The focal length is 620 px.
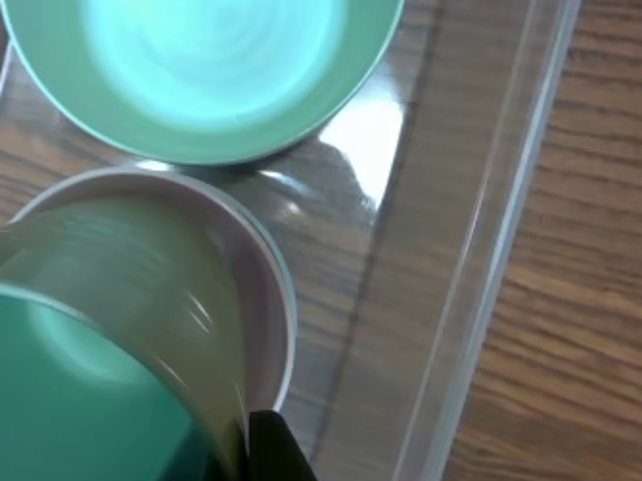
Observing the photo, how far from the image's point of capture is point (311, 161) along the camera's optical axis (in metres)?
0.243

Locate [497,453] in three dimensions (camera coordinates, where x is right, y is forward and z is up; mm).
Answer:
(68, 258, -83)

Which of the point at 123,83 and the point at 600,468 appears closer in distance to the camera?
the point at 123,83

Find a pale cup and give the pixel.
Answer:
(271, 292)

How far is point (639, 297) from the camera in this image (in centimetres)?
25.7

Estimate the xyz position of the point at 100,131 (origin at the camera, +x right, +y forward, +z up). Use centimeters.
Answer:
(-6.5, 17.5, 3.2)

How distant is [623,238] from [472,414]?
0.089 metres

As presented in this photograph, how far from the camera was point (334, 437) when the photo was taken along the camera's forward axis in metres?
0.253

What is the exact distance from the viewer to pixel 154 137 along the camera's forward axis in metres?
0.195

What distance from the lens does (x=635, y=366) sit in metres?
0.259

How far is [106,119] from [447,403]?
0.127m

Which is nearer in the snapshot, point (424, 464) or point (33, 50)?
point (424, 464)

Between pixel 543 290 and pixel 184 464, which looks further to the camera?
pixel 543 290

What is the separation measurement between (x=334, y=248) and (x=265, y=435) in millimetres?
166

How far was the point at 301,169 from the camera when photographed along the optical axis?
24.3cm

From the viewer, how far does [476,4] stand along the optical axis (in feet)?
0.799

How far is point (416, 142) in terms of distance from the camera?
246 mm

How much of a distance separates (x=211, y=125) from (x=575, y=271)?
0.492 ft
